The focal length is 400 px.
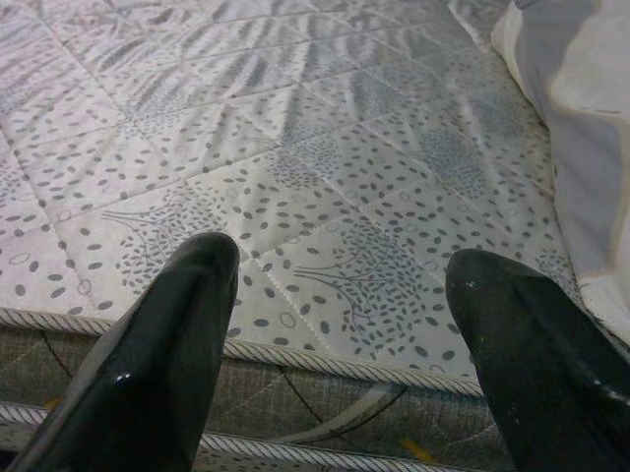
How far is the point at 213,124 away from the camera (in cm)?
38.5

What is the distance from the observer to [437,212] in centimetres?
33.9

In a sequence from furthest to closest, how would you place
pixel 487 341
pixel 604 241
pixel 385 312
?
pixel 604 241 > pixel 385 312 > pixel 487 341

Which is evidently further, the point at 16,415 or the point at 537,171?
the point at 537,171

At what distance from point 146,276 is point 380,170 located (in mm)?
219

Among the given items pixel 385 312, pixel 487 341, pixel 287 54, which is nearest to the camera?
pixel 487 341

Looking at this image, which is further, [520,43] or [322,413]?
[520,43]

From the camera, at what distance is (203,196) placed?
12.40 inches

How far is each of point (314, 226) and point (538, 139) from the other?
1.050ft

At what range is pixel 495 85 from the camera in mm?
548

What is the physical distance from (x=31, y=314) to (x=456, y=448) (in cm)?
26.4

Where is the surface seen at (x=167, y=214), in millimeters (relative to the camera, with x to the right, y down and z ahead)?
(-113, -17, 296)

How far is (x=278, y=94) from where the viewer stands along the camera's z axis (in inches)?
17.34

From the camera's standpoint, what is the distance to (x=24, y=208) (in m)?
0.28

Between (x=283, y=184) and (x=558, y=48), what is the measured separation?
1.146 feet

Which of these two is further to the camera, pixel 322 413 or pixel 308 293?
pixel 308 293

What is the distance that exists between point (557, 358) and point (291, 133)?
35.7cm

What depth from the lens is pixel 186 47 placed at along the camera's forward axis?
496mm

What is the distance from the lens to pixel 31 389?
0.24m

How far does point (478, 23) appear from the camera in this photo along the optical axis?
0.72 metres

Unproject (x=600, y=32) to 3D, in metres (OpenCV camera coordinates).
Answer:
(0.275, -0.201, 0.391)

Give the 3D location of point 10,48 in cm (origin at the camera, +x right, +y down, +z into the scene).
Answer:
(-34.9, -21.3, 44.7)

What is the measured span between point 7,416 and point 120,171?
18.6cm
